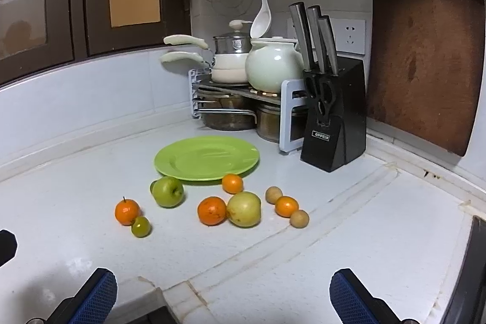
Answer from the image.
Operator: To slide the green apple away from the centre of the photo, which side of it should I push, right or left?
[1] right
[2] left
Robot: [1] right
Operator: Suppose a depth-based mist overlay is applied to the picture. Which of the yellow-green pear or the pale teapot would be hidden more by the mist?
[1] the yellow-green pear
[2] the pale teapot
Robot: [2] the pale teapot
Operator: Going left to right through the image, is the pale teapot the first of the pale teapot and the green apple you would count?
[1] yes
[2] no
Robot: [2] no
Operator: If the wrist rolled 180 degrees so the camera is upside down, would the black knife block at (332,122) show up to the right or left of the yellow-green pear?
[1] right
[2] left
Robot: [2] left
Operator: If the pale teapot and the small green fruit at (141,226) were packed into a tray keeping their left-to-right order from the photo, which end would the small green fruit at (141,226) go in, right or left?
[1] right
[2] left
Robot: [2] left
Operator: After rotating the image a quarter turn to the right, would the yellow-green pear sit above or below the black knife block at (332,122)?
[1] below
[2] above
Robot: [2] above
